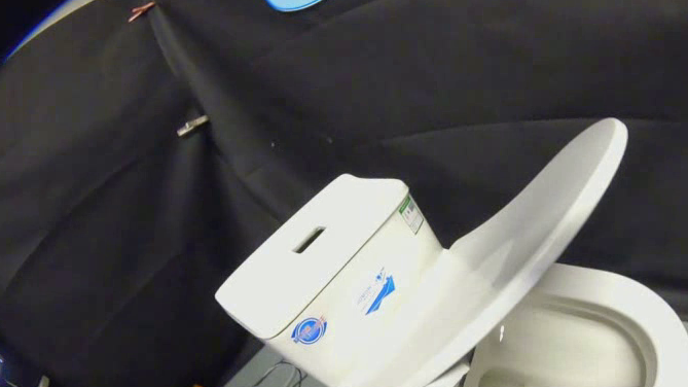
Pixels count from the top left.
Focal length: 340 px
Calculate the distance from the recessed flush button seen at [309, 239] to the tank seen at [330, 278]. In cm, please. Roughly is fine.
I'd say 15 centimeters.
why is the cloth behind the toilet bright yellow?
it isn't yellow, it's black
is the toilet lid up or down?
it's raised up
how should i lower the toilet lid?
slowly and gently, don't let it slam
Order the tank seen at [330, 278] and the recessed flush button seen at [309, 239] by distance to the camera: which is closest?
The tank is closest.
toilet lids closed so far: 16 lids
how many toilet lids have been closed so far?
16 lids have been closed so far.
